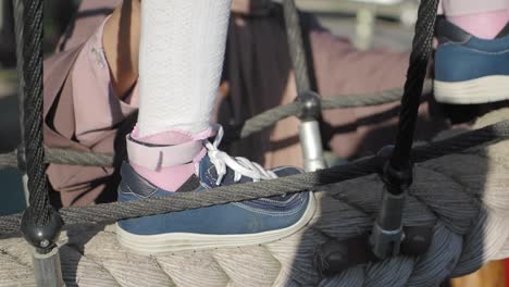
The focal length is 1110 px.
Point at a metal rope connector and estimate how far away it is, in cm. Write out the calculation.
Location: (390, 208)
Opposite edges: (384, 258), (393, 147)
Apparent size = sqrt((393 - 384)^2 + (258 - 147)^2) = 111 px
True size ≈ 10.6 cm
Depth = focal length * true size / apparent size = 1110 * 10.6 / 111 = 106.0 cm
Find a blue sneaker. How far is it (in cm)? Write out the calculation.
Location: (212, 217)
Opposite edges: (119, 222), (314, 202)
Apparent size = sqrt((314 - 119)^2 + (222 - 202)^2) = 196 px
True size ≈ 19.5 cm
Depth = focal length * true size / apparent size = 1110 * 19.5 / 196 = 110.4 cm
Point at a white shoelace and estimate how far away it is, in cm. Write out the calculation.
Location: (234, 163)
Opposite edges: (206, 146), (273, 178)
Apparent size = sqrt((273 - 206)^2 + (178 - 146)^2) = 74 px
True size ≈ 7.8 cm
Depth = focal length * true size / apparent size = 1110 * 7.8 / 74 = 117.0 cm
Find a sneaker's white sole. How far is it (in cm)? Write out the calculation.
Location: (206, 240)
Opposite edges: (125, 247), (312, 216)
Apparent size = sqrt((312 - 125)^2 + (247 - 216)^2) = 190 px
True size ≈ 18.4 cm
Depth = focal length * true size / apparent size = 1110 * 18.4 / 190 = 107.5 cm
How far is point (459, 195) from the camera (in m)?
1.151
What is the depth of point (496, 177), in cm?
117.7
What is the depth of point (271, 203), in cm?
111.6
